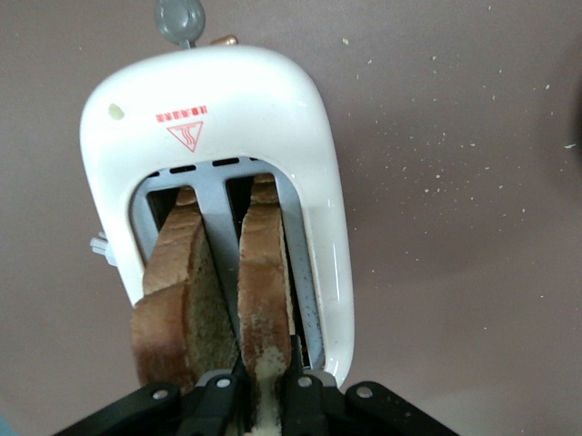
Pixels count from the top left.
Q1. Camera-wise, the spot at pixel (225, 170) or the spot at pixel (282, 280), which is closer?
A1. The spot at pixel (282, 280).

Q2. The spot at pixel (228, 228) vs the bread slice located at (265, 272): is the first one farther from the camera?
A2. Yes.

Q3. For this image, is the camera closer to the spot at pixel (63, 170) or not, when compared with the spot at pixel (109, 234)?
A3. No.

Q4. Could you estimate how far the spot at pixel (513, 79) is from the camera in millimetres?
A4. About 303 mm.

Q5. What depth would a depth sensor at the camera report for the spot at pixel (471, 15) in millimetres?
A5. About 286 mm.

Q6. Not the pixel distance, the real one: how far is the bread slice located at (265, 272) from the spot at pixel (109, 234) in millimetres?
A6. About 97 mm.

